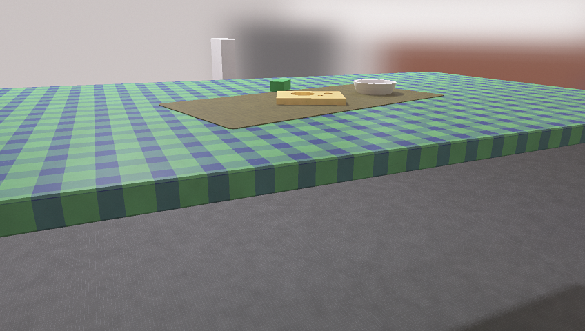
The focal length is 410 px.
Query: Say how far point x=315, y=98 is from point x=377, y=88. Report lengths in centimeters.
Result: 17 centimetres
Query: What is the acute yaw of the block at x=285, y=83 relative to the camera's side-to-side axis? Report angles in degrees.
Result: 74 degrees
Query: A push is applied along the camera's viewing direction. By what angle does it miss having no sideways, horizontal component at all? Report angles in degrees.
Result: 72 degrees
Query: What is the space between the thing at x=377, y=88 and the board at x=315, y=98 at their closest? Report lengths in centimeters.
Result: 7 centimetres
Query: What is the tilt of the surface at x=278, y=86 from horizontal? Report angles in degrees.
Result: 90 degrees
